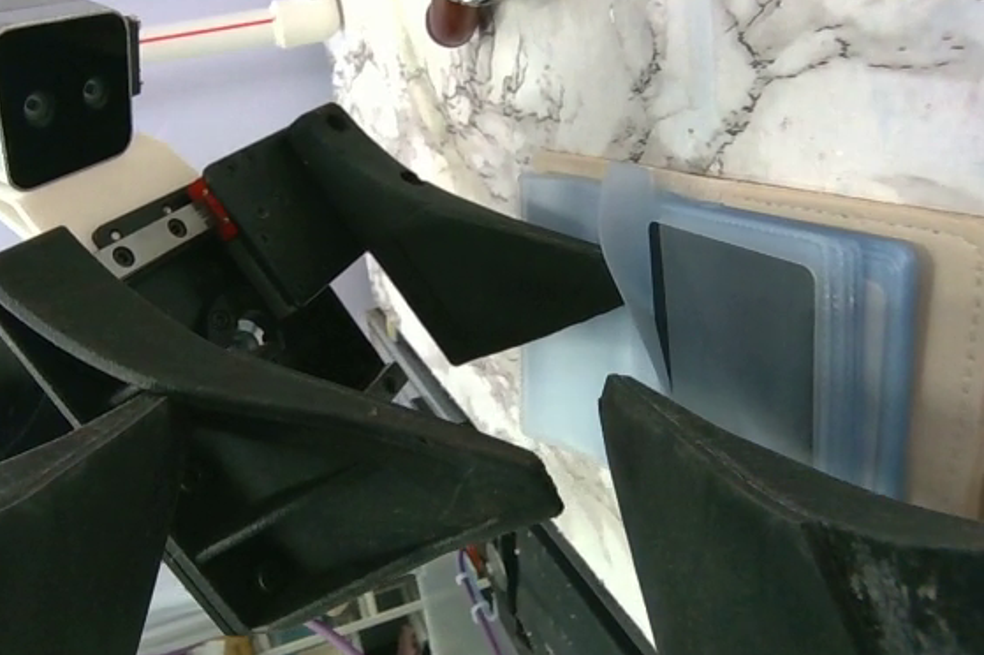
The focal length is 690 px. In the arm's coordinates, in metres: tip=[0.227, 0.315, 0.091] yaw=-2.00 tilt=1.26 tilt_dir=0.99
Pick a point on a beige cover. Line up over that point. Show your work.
Beige cover: at (946, 430)
Going straight down, the gripper lands at: (397, 392)
Error right in the image ≈ 0.054 m
Error up in the image ≈ 0.017 m (measured in the arm's xy plane; from this camera angle, the point appears below the landing spot)
Image right, in the arm's axes = (cos(yaw), sin(yaw)) = (cos(-2.00), sin(-2.00)) = (-0.416, -0.909)
Image up, in the arm's axes = (-sin(yaw), cos(yaw)) = (0.909, -0.416)
Move = error right · image right + error up · image up = 0.054 · (-0.416, -0.909) + 0.017 · (0.909, -0.416) = (-0.007, -0.056) m
New position = tip + move = (0.227, 0.315) + (-0.007, -0.056) = (0.220, 0.259) m
Length of the move = √((-0.007)² + (-0.056)²) = 0.056 m
Lined up already (within 0.02 m)? 0.056 ≥ 0.02, so no
